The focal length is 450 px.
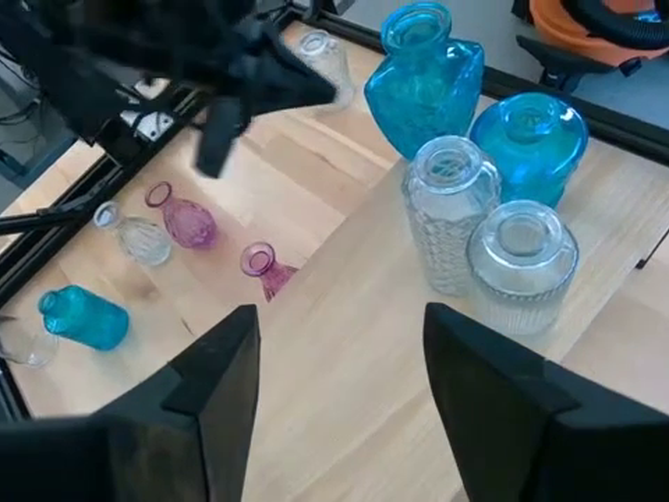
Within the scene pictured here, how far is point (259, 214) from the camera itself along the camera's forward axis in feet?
2.033

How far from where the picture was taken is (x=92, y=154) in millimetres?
780

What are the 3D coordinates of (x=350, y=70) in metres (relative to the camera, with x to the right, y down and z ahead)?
(0.023, -0.276, 0.691)

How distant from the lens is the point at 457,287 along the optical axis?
31.9 cm

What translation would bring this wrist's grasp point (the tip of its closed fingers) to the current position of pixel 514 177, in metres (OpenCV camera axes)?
(0.113, -0.065, 0.190)

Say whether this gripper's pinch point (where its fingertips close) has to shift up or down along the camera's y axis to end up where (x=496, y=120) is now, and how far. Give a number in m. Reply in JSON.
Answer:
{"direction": "up", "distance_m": 0.102}

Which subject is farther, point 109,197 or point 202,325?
point 109,197

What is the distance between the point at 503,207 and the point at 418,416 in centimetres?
16.1

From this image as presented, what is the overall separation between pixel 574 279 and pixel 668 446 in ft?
1.023

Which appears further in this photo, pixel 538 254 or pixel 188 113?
pixel 188 113

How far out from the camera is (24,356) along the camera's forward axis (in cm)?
60.7

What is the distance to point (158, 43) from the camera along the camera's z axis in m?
0.301

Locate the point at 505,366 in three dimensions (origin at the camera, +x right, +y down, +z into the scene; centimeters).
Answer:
(2.6, 1.8, 7.3)

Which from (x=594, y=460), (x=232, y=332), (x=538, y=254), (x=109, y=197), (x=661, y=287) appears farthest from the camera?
(x=109, y=197)

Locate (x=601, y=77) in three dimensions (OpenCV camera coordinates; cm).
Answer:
(86.4, -56.4, 151.5)

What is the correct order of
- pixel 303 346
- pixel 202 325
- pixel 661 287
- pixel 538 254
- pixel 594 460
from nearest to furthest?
pixel 594 460
pixel 538 254
pixel 303 346
pixel 661 287
pixel 202 325

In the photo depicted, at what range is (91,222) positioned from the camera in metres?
0.707

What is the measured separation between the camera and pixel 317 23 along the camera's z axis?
29.65 inches

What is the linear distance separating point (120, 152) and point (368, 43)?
1.403ft

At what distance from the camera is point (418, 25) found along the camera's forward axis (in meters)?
0.300

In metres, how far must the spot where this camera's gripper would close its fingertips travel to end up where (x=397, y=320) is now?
0.246

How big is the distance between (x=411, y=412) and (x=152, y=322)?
0.397 meters

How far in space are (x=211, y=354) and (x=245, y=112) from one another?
0.855 feet

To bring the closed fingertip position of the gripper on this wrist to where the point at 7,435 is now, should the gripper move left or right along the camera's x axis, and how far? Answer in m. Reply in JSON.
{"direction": "left", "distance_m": 0.030}

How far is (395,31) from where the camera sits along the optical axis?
30.2 cm

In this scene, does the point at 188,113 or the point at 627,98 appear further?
the point at 627,98

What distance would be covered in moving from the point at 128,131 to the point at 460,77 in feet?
1.864
